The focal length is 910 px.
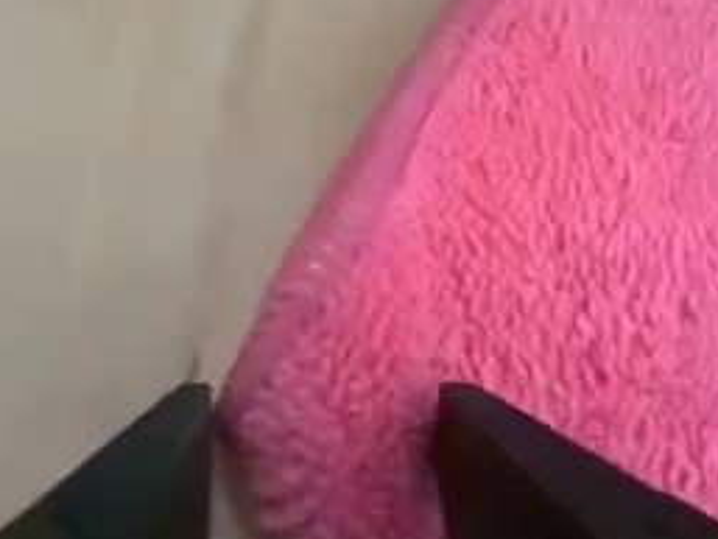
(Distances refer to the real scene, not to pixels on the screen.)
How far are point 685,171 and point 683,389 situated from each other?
0.035 m

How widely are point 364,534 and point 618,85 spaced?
80mm

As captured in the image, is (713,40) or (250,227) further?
(713,40)

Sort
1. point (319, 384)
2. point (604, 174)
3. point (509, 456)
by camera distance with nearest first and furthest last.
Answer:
point (509, 456) < point (319, 384) < point (604, 174)

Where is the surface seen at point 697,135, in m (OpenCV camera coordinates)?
(0.051, -0.020, 0.143)

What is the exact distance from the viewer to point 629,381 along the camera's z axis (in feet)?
0.405

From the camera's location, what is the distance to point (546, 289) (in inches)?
4.96

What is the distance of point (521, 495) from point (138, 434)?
37 mm

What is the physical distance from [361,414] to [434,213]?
0.032m

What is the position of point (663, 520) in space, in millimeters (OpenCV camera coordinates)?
(24, 20, 75)

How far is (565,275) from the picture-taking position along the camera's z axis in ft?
0.420

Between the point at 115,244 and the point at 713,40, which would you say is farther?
the point at 713,40

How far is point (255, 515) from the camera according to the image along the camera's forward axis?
110 mm

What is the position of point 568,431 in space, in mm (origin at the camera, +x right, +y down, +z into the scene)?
(26, 21, 119)

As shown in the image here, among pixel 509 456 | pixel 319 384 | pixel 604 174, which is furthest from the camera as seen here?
pixel 604 174

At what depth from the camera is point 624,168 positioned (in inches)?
5.43

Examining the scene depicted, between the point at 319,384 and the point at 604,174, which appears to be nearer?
the point at 319,384

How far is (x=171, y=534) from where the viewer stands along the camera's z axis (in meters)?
0.082

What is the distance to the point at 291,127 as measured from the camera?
0.135m

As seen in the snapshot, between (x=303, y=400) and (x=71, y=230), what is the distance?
0.040 meters

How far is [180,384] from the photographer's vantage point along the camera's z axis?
115 mm

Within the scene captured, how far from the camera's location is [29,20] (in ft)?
0.440

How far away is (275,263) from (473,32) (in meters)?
0.051
